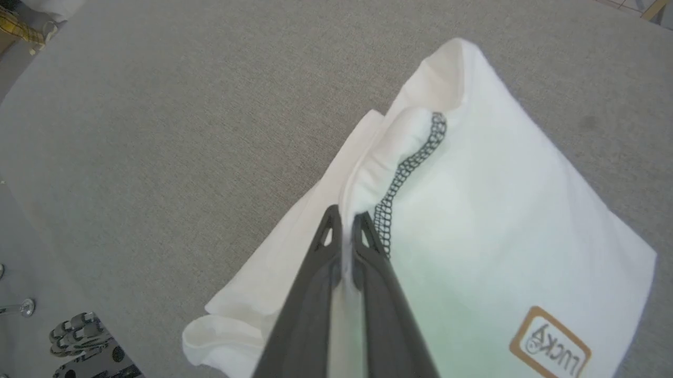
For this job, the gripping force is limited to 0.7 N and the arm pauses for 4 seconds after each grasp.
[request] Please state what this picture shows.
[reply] The picture shows a gripper at a fold of white fabric, which has a brown-bordered patch and a dark patterned trim and lies on a grey surface.
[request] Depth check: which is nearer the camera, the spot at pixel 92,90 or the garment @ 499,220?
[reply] the garment @ 499,220
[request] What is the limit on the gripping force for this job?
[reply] The gripping force is limited to 0.7 N.
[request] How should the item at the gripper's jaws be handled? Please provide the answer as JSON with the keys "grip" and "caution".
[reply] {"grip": "Pinch a fold of the fabric gently but securely between the jaws.", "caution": "Move slowly and avoid pulling hard, so that the fabric does not slip or stretch."}
